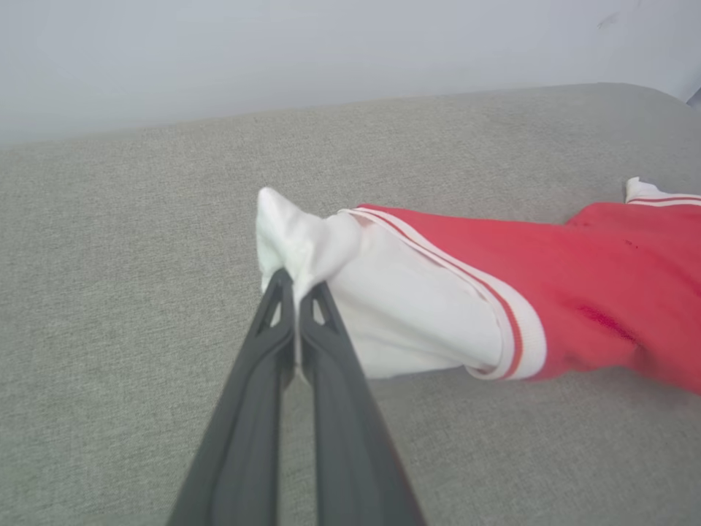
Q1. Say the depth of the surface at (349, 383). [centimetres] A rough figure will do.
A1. 7 cm.

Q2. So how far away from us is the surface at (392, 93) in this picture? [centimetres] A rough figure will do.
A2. 59 cm.

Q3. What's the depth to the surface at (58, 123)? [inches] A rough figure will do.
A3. 17 in.

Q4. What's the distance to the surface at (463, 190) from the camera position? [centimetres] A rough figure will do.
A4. 31 cm.

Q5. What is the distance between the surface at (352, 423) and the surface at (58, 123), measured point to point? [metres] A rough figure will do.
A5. 0.57 m.

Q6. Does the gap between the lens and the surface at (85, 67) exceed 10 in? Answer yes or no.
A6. Yes.

